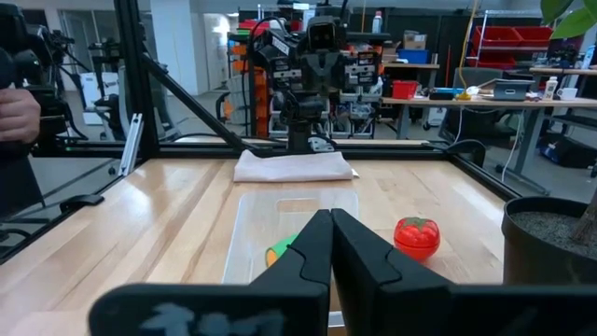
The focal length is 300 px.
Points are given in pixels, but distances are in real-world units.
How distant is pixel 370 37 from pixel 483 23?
2.379m

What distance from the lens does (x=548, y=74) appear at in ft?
9.381

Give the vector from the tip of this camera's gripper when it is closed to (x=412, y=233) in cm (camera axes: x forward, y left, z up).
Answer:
(24.9, -12.3, -5.8)

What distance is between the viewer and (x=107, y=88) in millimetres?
3550

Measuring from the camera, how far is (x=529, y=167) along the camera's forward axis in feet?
8.653

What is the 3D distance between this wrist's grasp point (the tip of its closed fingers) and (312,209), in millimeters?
382

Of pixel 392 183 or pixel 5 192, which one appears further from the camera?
pixel 5 192

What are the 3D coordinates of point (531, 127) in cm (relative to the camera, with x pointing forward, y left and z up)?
(248.3, -191.3, 34.2)

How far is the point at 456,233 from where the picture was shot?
0.426m

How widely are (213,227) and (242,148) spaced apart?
0.296m

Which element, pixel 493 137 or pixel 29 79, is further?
pixel 493 137

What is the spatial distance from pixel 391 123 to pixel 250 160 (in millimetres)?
3149

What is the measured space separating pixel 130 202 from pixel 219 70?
4.628 metres

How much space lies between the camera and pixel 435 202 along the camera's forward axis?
20.33 inches

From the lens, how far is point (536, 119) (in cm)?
243.9

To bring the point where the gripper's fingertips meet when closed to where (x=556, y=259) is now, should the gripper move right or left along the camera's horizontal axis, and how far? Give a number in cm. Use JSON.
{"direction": "right", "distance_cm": 19.4}

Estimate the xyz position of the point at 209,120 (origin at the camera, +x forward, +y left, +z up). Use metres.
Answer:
(0.679, 0.203, 0.107)

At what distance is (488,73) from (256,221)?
2657mm

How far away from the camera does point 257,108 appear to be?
7.956ft

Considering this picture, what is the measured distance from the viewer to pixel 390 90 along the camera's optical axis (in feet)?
7.000

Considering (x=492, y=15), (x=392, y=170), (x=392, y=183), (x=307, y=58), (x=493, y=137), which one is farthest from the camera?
(x=492, y=15)

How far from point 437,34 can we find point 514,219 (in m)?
3.840

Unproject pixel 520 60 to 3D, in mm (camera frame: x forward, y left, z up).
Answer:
(3542, -2597, 1281)

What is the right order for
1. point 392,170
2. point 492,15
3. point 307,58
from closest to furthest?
point 307,58, point 392,170, point 492,15

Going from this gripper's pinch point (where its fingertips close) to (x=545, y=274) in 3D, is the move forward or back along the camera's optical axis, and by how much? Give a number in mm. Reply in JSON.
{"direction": "forward", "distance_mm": 142}

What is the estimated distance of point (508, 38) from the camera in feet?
11.429

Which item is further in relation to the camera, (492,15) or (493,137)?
(492,15)
